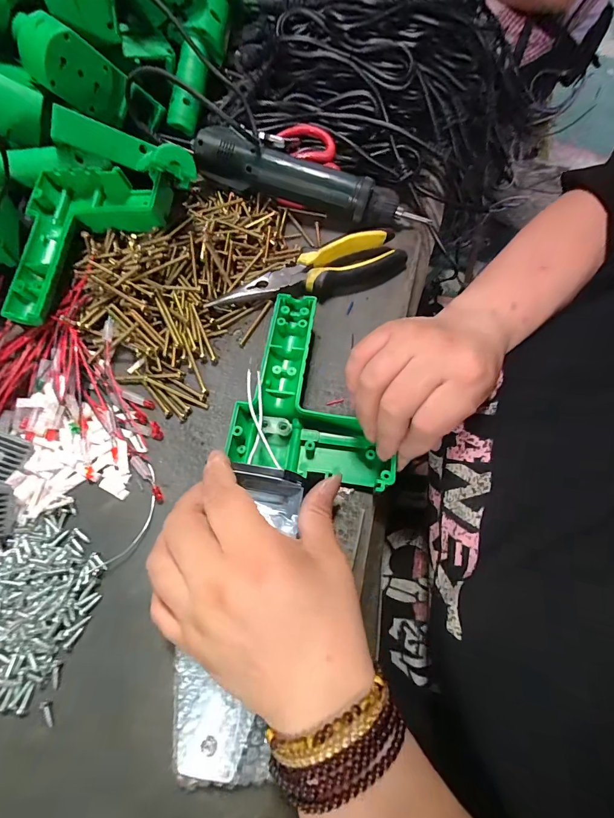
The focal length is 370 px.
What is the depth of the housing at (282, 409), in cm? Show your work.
Edge pixels: (310, 296), (310, 477)
Physical span parallel to the image plane ≈ 14.0 cm
Apparent span = 477 − 296 = 181 px
Depth = focal length × physical span / apparent span = 370 × 14.0 / 181 = 28.6 cm
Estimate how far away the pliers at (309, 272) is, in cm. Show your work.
Edge pixels: (213, 308), (394, 248)
Physical span parallel to the image plane ≈ 17.7 cm
Apparent span = √((394 − 213)² + (308 − 248)²) = 191 px
Depth = focal length × physical span / apparent span = 370 × 17.7 / 191 = 34.3 cm
